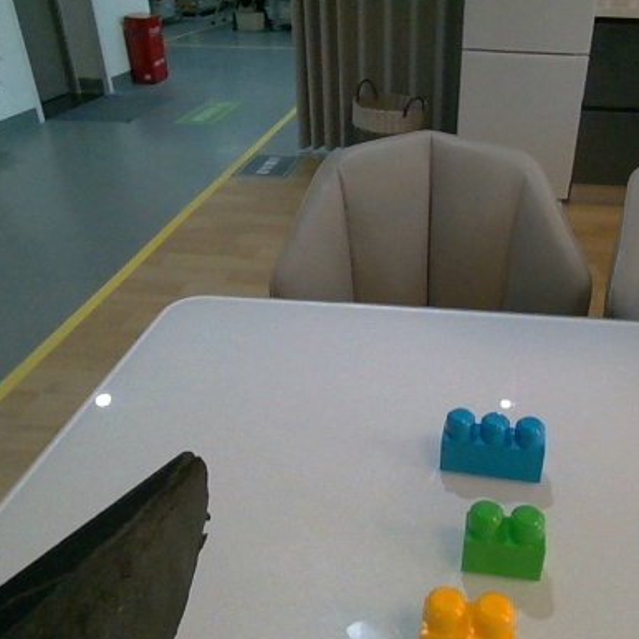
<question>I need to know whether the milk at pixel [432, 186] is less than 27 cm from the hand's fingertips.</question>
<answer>no milk in this image</answer>
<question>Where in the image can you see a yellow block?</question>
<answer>[466, 633]</answer>
